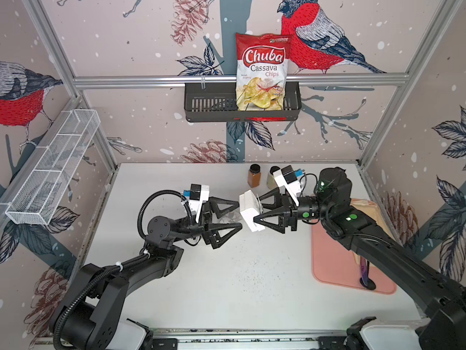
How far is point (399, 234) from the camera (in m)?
1.029
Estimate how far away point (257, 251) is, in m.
0.947
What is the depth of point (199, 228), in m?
0.633
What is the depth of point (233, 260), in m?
0.931
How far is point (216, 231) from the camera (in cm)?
63.1
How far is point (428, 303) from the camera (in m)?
0.432
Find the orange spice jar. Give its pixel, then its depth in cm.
(254, 171), 107.3 cm
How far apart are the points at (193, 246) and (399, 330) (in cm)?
49.3
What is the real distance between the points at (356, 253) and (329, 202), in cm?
12.0
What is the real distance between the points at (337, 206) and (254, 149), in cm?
68.1
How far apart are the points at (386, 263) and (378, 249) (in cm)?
2.8
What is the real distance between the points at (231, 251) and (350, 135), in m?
0.737
